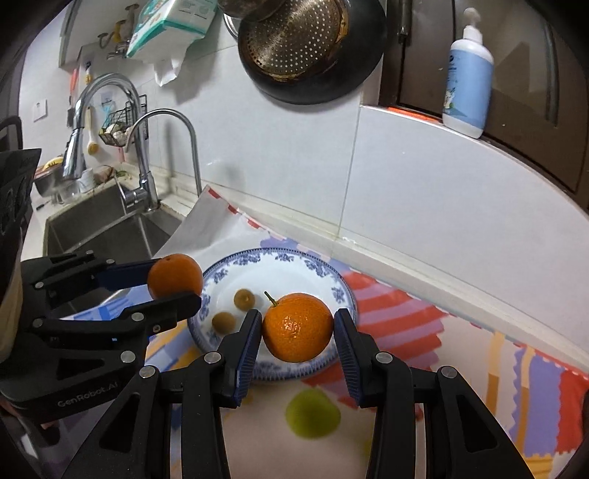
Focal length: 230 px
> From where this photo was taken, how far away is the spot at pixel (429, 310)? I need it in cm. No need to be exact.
29 cm
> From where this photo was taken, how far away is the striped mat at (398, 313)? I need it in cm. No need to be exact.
29 cm
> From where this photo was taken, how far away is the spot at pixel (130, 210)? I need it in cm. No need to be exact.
51 cm
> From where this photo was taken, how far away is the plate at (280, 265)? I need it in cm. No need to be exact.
35 cm
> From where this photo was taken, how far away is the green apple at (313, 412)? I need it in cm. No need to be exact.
15 cm
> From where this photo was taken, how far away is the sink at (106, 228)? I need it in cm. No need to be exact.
44 cm
